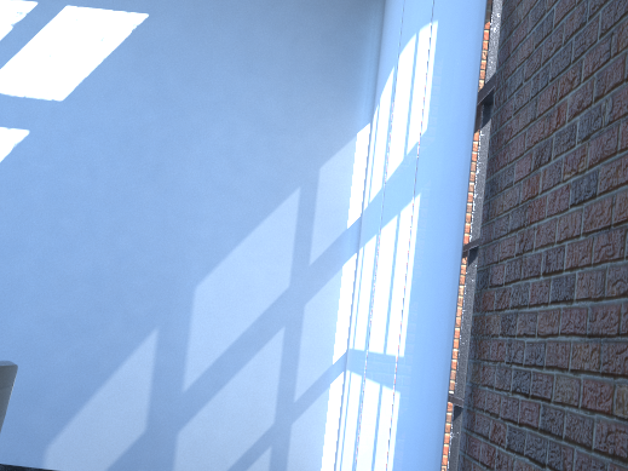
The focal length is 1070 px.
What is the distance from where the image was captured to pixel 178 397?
6755mm

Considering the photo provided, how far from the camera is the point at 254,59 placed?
6.98m

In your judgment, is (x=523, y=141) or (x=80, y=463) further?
(x=80, y=463)

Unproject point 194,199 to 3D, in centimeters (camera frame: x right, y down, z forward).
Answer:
(-77, -23, 687)

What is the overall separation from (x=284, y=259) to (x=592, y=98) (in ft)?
15.7

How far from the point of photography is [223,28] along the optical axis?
22.9 ft

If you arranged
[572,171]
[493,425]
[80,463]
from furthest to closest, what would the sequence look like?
[80,463] → [493,425] → [572,171]

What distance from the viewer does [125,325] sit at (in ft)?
22.2

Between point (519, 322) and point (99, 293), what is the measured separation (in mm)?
4621

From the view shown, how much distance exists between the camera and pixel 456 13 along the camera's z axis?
144 inches

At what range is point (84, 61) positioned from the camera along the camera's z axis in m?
6.93

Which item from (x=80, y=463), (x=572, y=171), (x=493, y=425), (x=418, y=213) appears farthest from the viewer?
(x=80, y=463)

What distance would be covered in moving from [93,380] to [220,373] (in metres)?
0.81

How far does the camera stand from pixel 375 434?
4656 millimetres

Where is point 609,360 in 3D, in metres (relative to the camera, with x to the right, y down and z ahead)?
(0.51, 0.21, 1.88)

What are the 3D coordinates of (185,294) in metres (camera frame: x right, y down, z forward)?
(-0.82, 0.38, 6.82)

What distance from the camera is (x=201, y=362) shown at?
267 inches

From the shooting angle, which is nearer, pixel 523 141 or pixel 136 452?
pixel 523 141

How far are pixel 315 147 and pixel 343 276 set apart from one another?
2.81ft

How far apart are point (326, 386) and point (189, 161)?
1.69 metres

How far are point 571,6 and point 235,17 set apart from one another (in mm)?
4796

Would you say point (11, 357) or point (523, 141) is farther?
point (11, 357)

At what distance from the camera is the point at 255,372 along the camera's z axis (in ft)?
22.3
